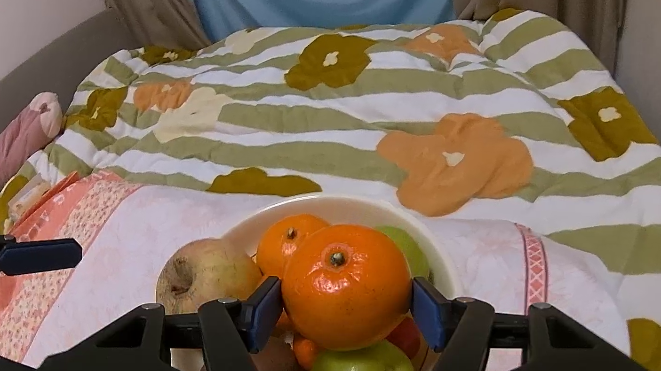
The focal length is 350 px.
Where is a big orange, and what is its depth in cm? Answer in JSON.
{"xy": [346, 279], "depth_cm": 12.2}
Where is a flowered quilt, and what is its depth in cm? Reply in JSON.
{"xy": [498, 118], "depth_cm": 61.5}
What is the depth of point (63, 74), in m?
1.023
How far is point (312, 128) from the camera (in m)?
0.731
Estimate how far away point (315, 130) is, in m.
0.722
